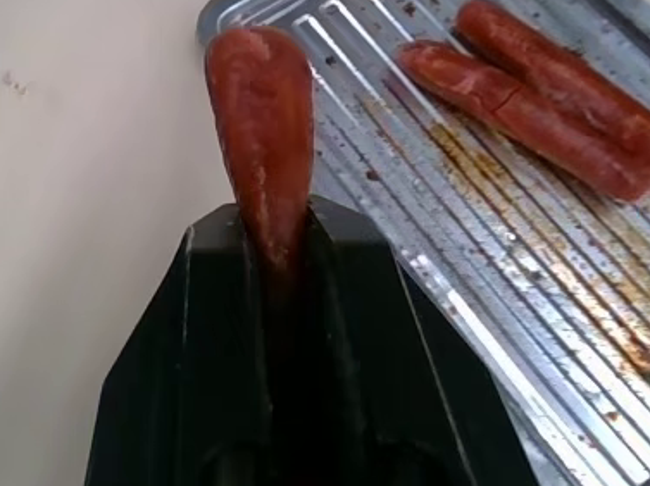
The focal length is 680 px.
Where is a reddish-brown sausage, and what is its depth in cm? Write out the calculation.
Pixel: (256, 68)
Endpoints: (224, 160), (312, 142)
Apparent size = √((312 − 224)² + (160 − 142)²) = 90 px
True size ≈ 1.2 cm
Depth = focal length × true size / apparent size = 680 × 1.2 / 90 = 9.1 cm
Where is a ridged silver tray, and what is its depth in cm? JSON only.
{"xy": [635, 328], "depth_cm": 20.8}
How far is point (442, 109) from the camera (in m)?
0.237
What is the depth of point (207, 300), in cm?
6.9
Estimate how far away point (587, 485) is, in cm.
19.5
